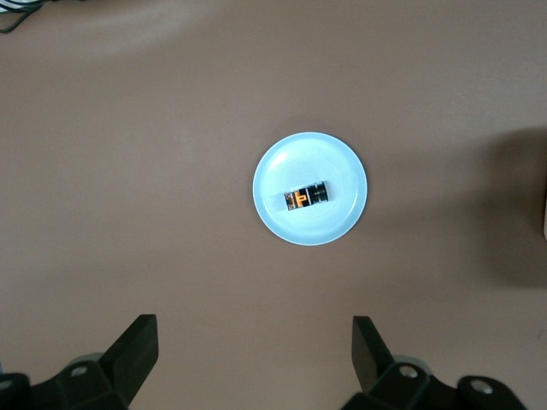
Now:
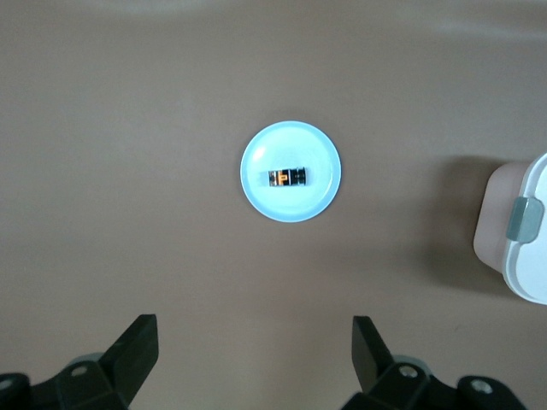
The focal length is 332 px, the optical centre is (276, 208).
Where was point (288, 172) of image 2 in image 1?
[306, 191]
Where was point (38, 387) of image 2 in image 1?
on the gripper
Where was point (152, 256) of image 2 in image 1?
[180, 303]
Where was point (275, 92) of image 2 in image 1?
[275, 103]
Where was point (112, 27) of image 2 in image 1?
[93, 73]
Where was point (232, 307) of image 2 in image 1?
[273, 345]
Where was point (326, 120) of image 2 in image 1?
[339, 122]
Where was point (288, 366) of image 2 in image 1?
[346, 400]
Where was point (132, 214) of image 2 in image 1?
[151, 263]
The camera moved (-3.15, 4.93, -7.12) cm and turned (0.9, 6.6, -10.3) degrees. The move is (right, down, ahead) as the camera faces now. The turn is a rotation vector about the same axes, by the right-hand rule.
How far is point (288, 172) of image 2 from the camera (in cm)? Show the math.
In image 1: (306, 191)
Lens distortion: small
With the camera's turn undone = (306, 191) rotated by (-0.9, -6.6, 10.3) degrees = (270, 198)
Shift in y = 198 - 172 = 26 px
Pixels from centre = 198 - 208 = -10 px
Depth = (focal length × move down - pixels from centre × move ahead) / shift = (332 × 4.93 - (-10) × (-7.12)) / 26 = (1636.76 - 71.2) / 26 = 1565.56 / 26 = 60.2 cm
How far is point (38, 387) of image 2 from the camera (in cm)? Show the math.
In image 1: it moves with the camera, so can't triangulate
Depth by eye ≈ 10.4 cm
